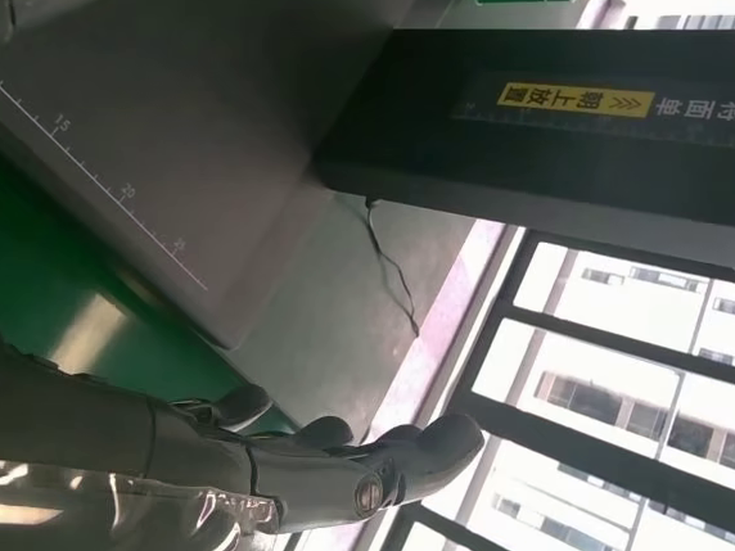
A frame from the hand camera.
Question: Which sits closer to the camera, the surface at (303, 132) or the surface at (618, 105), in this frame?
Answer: the surface at (618, 105)

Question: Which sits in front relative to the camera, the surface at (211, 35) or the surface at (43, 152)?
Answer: the surface at (43, 152)

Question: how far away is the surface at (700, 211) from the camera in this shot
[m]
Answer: 0.287 m

